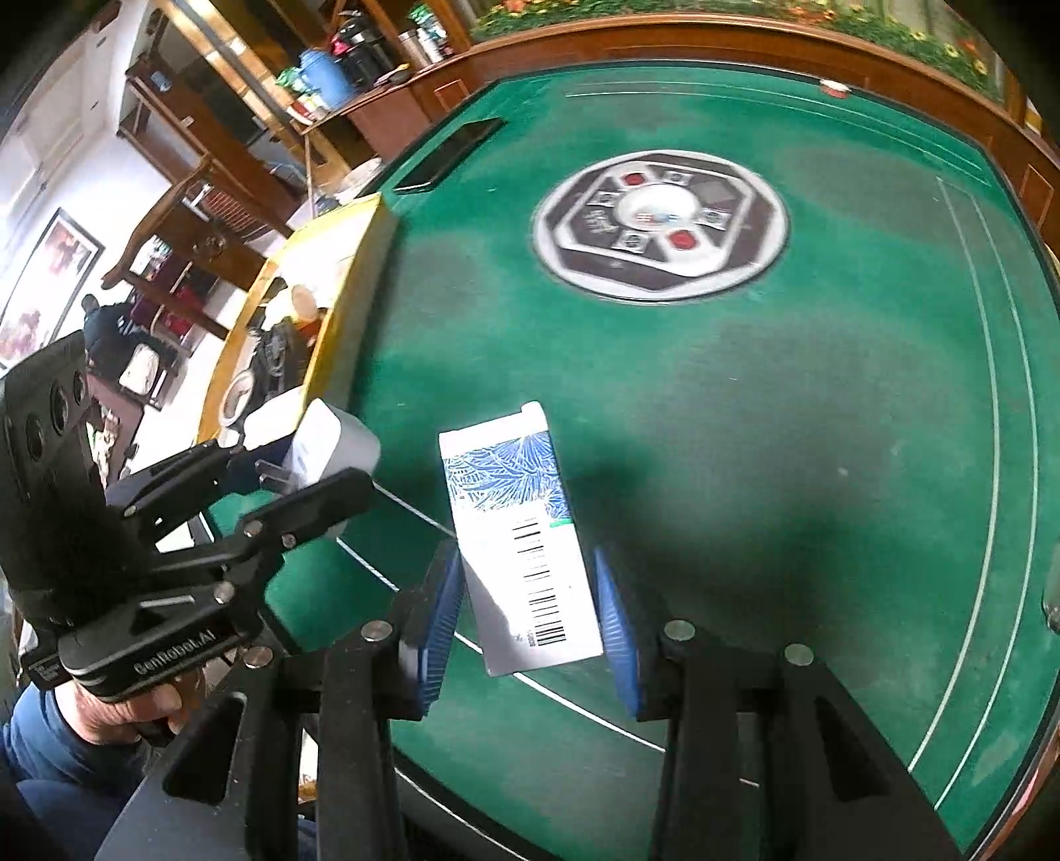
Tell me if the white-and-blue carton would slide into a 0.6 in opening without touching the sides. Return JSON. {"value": false}
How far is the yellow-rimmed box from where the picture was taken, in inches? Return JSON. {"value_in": 10.9}
